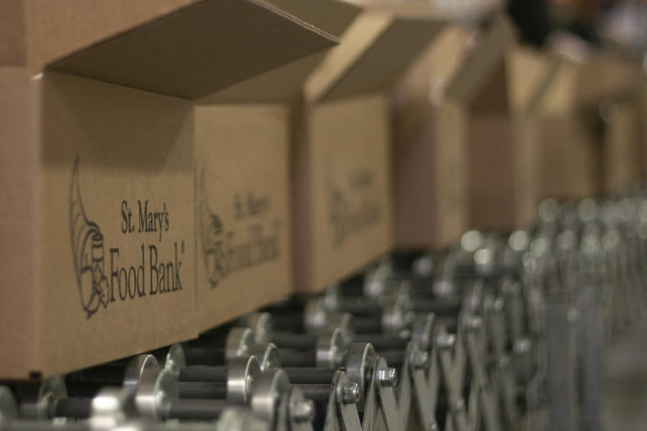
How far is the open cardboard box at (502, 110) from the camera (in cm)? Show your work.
Edges: (506, 18), (475, 229)
Physical size ≈ 36.2 cm
Apparent size = √((506 − 475)² + (229 − 18)²) = 213 px
Focal length ≈ 2560 px
Distance from the camera = focal length × physical size / apparent size = 2560 × 36.2 / 213 = 435.1 cm
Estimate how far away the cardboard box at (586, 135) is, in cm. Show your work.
Edges: (595, 54), (595, 195)
Physical size ≈ 33.8 cm
Apparent size = 195 − 54 = 141 px
Distance from the camera = focal length × physical size / apparent size = 2560 × 33.8 / 141 = 613.7 cm
